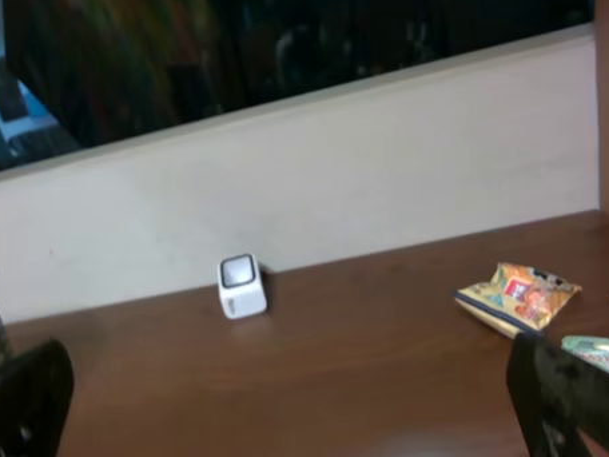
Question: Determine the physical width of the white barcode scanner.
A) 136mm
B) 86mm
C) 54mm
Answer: B) 86mm

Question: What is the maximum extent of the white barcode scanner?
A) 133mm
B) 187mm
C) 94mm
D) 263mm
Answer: A) 133mm

